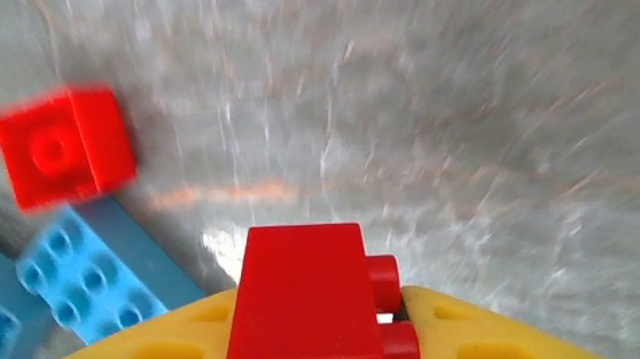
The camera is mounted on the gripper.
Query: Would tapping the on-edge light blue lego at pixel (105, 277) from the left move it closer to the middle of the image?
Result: yes
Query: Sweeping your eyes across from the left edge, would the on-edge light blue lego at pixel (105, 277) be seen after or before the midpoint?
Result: before
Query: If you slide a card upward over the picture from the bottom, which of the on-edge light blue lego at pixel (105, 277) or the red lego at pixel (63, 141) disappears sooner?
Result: the on-edge light blue lego
